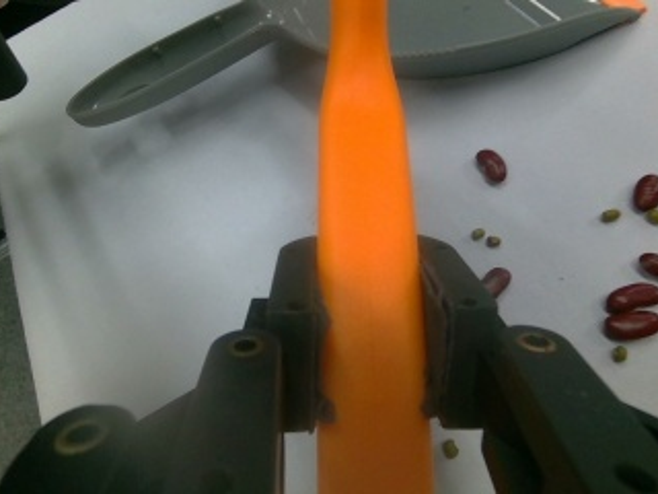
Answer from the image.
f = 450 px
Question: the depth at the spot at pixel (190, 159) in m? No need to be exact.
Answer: 0.23 m

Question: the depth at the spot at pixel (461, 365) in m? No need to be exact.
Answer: 0.08 m

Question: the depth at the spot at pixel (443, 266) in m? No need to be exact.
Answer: 0.09 m

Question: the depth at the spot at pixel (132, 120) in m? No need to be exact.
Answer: 0.25 m

